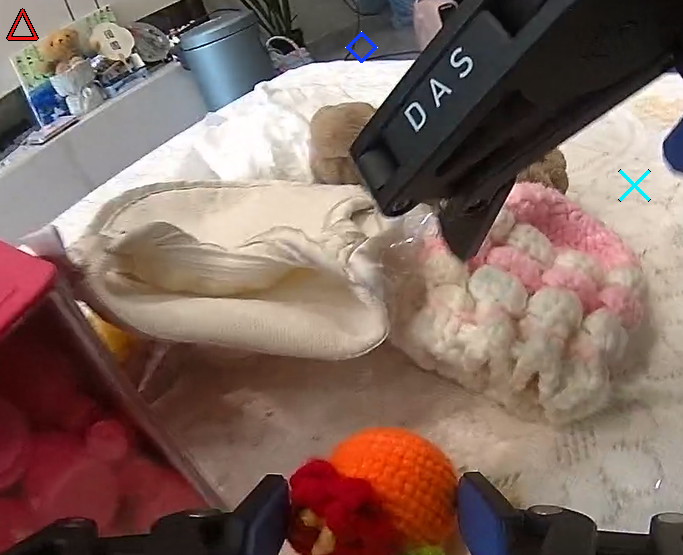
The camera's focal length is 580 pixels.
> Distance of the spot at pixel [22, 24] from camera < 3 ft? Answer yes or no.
no
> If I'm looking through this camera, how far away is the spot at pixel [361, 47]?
roughly 7.5 ft
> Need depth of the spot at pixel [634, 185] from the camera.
roughly 0.8 ft
